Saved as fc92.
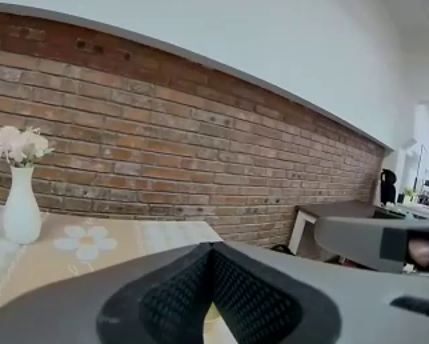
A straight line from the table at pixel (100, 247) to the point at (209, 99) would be 76.2cm long.
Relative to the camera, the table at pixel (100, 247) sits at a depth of 51.7cm.
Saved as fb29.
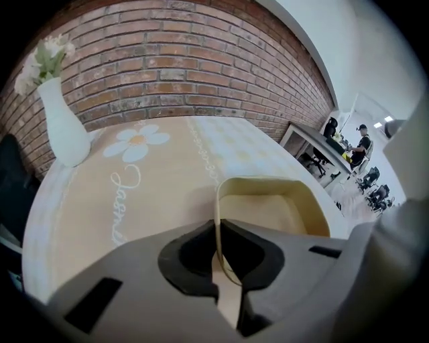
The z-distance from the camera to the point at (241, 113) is 63.9cm.
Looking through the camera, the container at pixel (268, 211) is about 14.7cm away.
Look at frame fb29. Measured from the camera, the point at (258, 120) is 75.2cm away.
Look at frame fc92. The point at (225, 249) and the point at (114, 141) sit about 80.2cm from each other.
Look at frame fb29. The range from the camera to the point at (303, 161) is 195.8cm.
